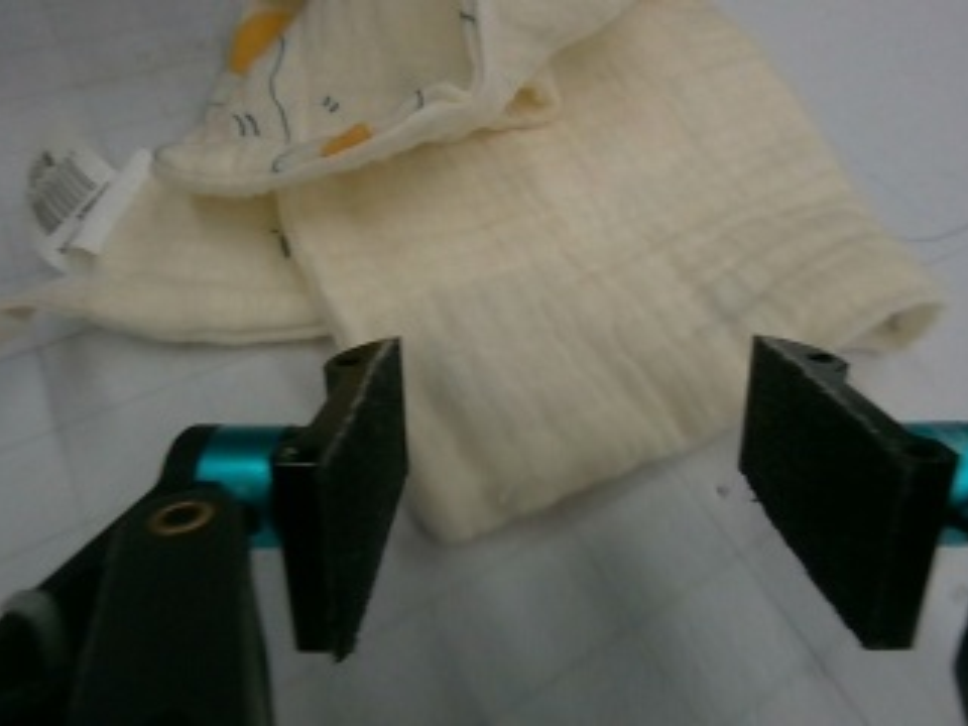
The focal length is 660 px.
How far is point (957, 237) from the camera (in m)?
0.174
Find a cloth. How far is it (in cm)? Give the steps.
Position in the image: (579, 273)
Edge pixels: (58, 270), (921, 270)
Apparent span = 921 - 58 = 863 px
Actual span: about 17.8 cm
Distance = focal length * actual span / apparent span = 660 * 17.8 / 863 = 13.6 cm
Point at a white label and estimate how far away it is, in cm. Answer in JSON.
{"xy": [77, 195], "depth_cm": 14.8}
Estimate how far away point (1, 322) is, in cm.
13.0
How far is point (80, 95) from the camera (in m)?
0.169
